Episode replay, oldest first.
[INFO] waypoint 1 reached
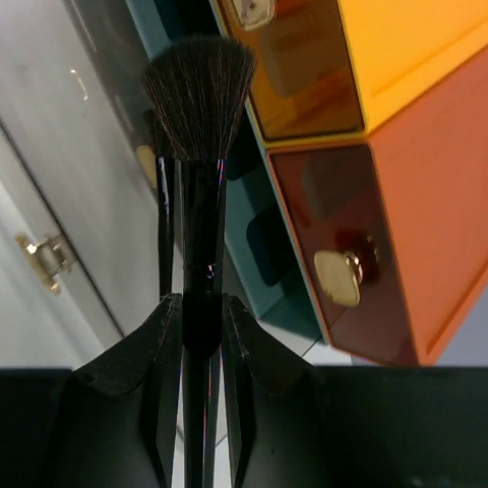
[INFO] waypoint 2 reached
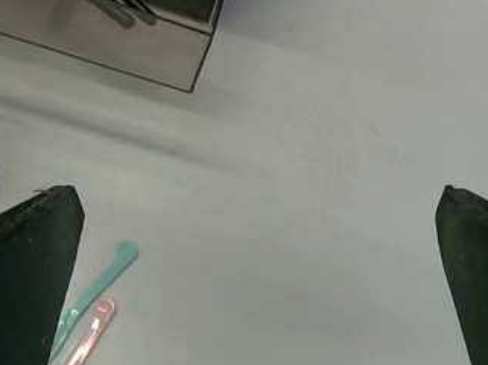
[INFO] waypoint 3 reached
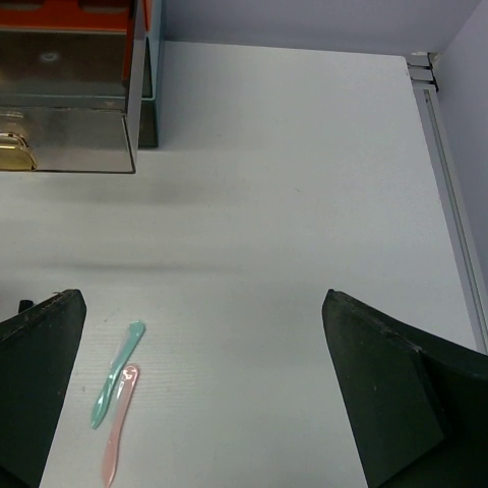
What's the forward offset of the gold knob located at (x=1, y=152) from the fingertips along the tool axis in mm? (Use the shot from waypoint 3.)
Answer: Around 119 millimetres.
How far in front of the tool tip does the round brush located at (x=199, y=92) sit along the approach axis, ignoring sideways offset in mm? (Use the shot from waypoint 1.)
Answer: Around 41 millimetres.
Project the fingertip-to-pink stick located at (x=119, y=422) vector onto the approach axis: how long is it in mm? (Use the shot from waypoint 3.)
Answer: Around 34 millimetres.
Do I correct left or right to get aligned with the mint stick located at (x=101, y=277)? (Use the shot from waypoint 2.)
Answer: Left.
